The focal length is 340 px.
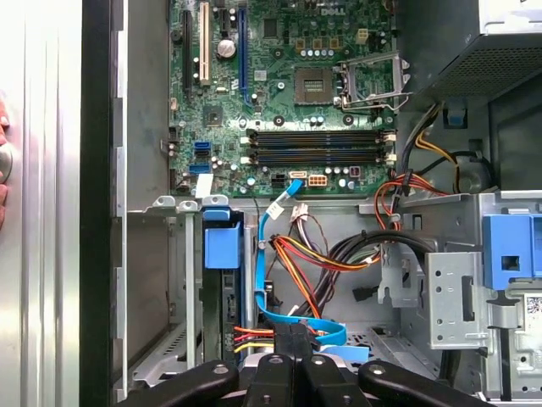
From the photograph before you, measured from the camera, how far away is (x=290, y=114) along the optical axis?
366mm

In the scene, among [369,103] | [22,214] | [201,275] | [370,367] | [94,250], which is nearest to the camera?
[370,367]

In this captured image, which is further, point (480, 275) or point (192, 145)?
point (192, 145)

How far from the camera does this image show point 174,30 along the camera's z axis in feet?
1.198

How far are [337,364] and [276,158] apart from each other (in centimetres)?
26.8

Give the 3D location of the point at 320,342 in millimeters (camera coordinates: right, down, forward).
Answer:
(26, 71, 177)

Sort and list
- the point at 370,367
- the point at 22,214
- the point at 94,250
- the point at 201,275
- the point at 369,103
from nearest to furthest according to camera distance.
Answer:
the point at 370,367
the point at 94,250
the point at 201,275
the point at 369,103
the point at 22,214

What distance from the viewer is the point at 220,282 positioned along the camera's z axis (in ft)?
0.734

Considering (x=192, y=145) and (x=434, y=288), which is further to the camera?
(x=192, y=145)

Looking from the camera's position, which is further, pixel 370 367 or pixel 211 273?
pixel 211 273

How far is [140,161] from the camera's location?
0.980ft

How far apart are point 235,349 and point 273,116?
245 mm

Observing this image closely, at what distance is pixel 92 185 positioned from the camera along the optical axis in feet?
0.681

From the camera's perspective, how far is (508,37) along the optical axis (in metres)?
0.224

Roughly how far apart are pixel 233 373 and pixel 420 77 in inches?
12.45

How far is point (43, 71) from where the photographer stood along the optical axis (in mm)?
393

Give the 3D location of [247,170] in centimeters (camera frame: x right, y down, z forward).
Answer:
(-2.5, -4.1, 36.3)

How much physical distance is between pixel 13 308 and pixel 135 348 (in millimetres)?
226

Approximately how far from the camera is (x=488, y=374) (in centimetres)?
21.0

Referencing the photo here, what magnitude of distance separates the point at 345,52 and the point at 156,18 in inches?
8.02

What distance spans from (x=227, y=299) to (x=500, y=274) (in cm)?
17.2

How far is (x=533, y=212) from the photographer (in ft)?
0.687

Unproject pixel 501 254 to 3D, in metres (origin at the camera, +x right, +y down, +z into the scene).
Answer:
(0.141, 0.029, 0.202)
